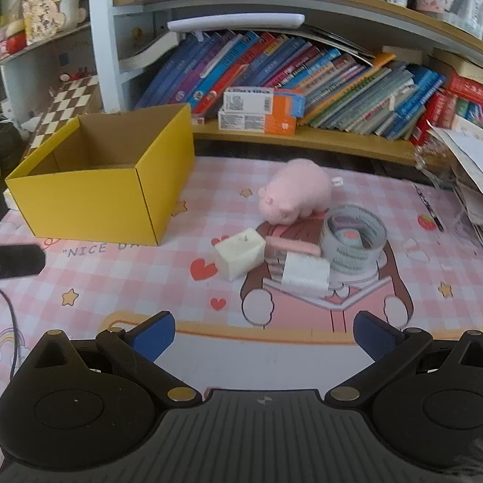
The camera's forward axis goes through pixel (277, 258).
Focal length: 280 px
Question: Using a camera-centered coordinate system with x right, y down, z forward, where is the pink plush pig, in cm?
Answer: 4.6, -7.2, 34.5

